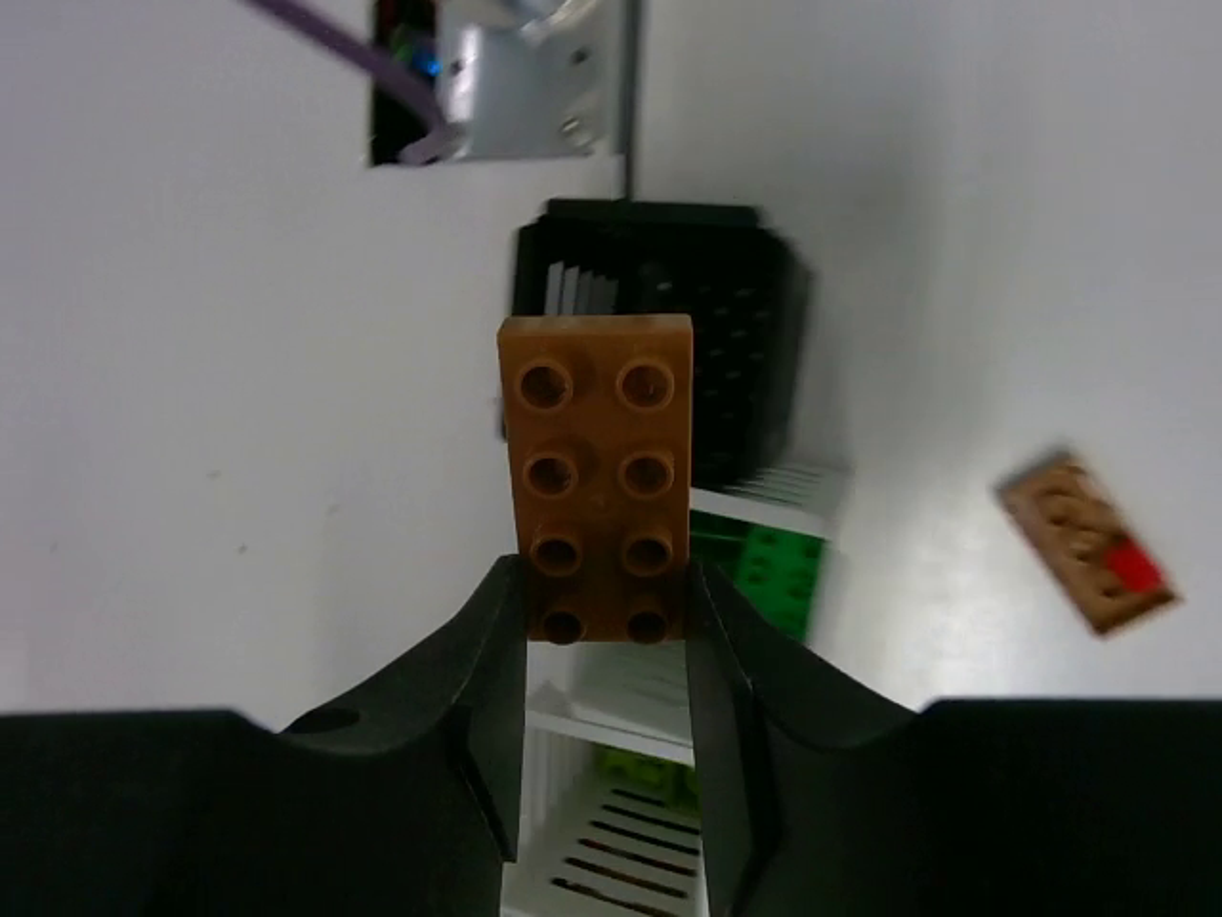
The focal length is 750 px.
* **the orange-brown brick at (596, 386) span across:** 31 millimeters
